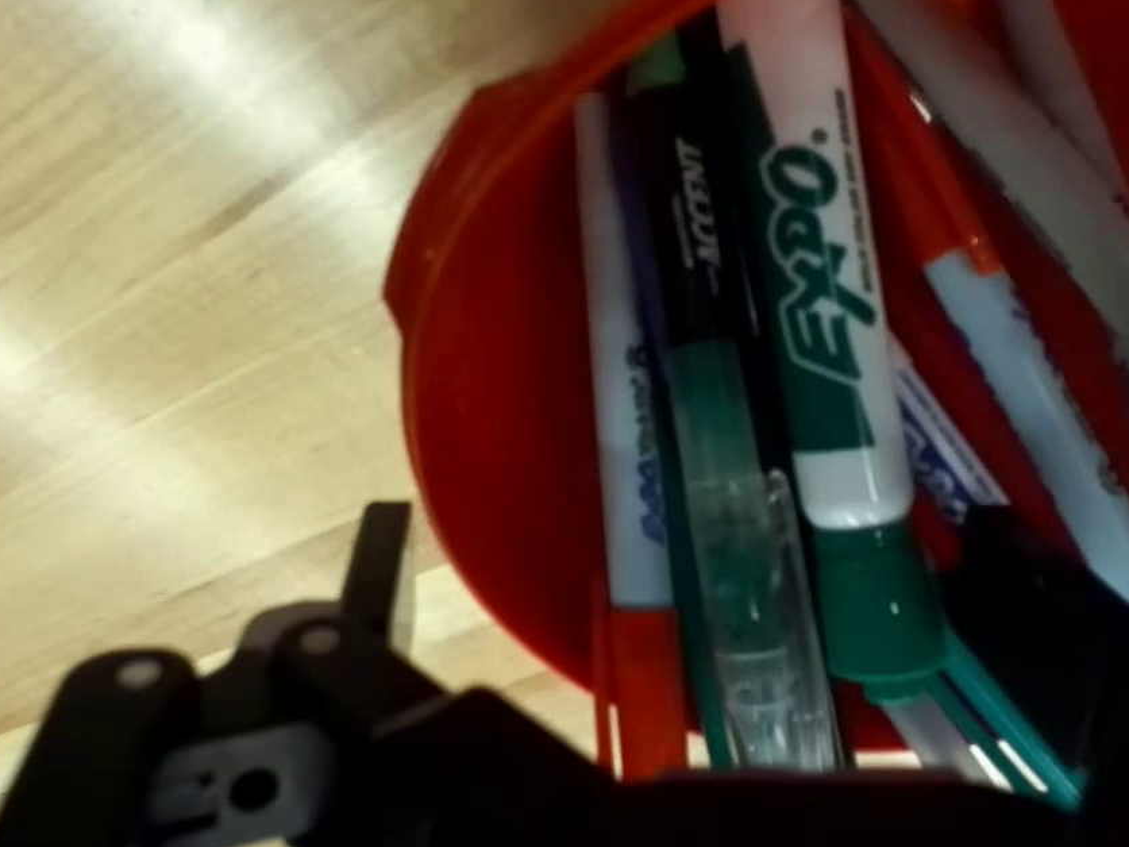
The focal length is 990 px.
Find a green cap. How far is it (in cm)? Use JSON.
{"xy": [883, 623], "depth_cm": 13.9}
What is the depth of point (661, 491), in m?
0.15
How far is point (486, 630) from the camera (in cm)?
28.6
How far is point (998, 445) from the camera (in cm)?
15.0
